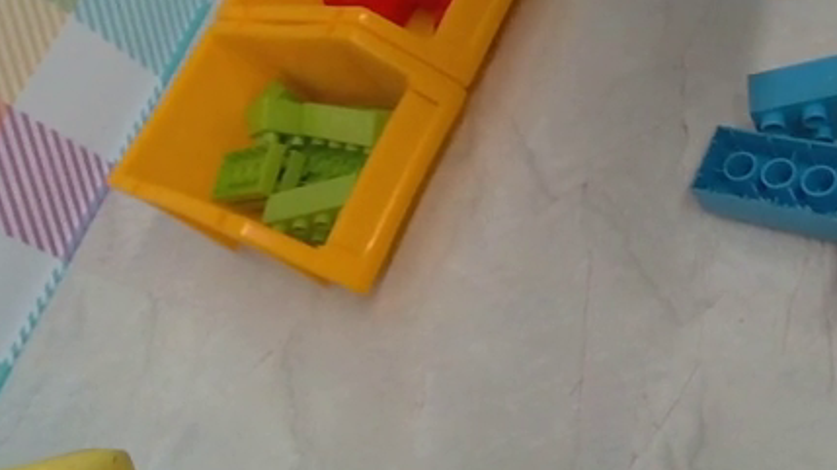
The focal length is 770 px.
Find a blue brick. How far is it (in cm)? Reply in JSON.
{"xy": [787, 184], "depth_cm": 29.2}
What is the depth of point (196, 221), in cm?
38.3
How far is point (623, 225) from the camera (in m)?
0.347
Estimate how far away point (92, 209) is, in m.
0.628
